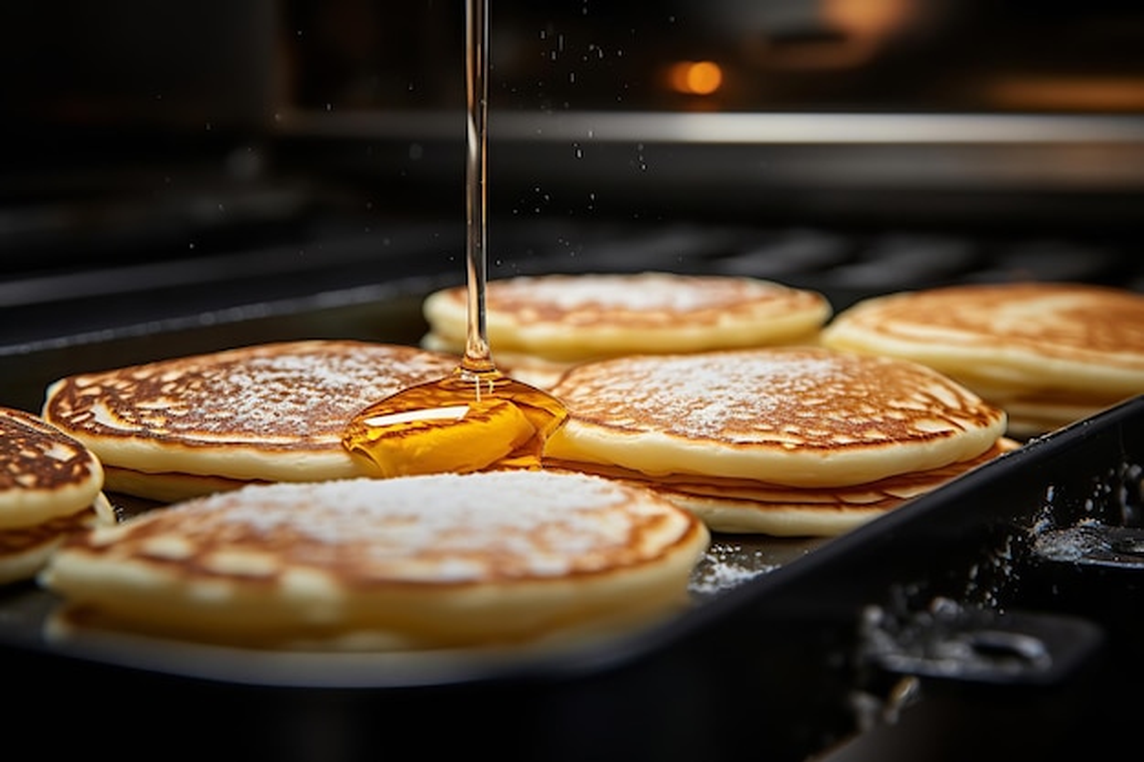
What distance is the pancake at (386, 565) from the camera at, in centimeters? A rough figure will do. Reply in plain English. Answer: The camera is 40 centimeters from the pancake at (386, 565).
